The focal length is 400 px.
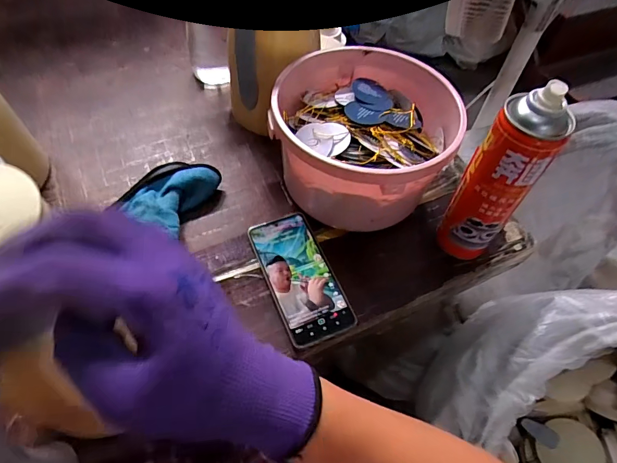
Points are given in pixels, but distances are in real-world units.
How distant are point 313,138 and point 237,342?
0.336 metres

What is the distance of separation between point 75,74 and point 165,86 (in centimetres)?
15.3

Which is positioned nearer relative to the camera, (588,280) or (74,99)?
(74,99)

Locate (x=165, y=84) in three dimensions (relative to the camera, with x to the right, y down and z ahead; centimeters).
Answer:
(-24.0, -24.6, 67.9)

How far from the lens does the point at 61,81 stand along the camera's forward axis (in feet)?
2.185

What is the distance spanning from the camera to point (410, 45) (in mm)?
2183

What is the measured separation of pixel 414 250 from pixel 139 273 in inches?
16.17

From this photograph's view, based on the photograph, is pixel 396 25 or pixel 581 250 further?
pixel 396 25

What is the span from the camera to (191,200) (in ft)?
1.736

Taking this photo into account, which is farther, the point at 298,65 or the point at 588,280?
the point at 588,280

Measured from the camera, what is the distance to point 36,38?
0.728 m

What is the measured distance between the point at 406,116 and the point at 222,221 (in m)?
0.275

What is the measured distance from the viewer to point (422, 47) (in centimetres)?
217.0

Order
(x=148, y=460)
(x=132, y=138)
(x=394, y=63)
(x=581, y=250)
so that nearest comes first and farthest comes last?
(x=148, y=460) → (x=394, y=63) → (x=132, y=138) → (x=581, y=250)

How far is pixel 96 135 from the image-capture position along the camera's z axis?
23.72 inches

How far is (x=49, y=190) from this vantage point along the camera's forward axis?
20.96 inches

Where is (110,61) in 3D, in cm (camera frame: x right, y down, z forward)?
(-34.6, -29.6, 70.7)

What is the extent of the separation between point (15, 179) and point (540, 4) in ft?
2.944

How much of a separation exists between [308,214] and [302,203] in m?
0.017

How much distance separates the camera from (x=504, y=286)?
2.534 feet

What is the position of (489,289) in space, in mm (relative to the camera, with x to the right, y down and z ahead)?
(341, 110, 755)

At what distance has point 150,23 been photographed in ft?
2.549

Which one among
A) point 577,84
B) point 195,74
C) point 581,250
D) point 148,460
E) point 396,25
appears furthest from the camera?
point 396,25
